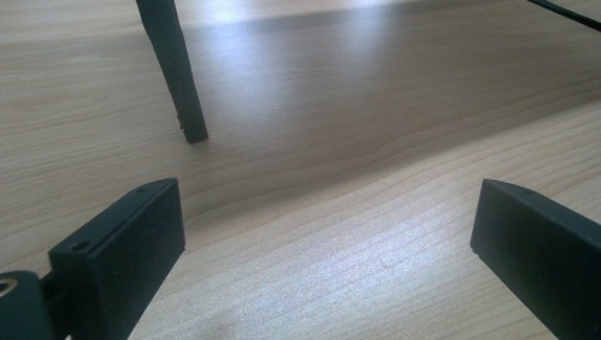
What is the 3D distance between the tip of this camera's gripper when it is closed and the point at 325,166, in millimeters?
32

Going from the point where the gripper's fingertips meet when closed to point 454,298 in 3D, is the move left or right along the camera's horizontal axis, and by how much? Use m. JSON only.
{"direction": "right", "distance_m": 0.043}

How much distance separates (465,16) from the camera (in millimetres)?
283

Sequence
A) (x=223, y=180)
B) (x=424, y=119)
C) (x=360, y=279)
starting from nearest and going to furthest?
(x=360, y=279), (x=223, y=180), (x=424, y=119)

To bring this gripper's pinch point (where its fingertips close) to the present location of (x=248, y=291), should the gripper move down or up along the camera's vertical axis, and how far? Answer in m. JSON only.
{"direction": "down", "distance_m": 0.033}

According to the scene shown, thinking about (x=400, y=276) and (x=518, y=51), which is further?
(x=518, y=51)

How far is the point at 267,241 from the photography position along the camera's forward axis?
4.58 inches

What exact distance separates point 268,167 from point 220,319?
6.7 centimetres

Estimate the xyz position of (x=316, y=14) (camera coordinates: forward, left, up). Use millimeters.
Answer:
(274, -15, 140)

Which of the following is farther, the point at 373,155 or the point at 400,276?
the point at 373,155

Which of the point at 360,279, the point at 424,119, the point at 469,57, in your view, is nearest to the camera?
the point at 360,279

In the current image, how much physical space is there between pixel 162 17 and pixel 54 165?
89 mm

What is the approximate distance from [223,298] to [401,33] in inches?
9.55

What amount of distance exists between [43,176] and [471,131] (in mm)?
210

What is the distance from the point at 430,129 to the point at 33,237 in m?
0.184

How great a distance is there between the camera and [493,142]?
160 mm

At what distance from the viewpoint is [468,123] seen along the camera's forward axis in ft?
0.558

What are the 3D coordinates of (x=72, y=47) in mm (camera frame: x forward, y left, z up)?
(218, 162, 88)

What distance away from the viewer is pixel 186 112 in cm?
13.4

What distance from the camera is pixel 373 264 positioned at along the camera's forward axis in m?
0.112

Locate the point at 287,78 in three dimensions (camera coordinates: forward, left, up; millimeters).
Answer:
(196, 9, 59)

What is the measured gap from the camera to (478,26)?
0.268 m

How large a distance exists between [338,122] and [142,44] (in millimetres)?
160

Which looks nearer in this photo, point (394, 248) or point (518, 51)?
point (394, 248)

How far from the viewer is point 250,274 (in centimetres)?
10.8

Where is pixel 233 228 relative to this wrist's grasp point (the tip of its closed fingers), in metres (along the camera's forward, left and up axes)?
(0.006, 0.036, -0.015)

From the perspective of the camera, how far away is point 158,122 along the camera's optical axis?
16.3cm
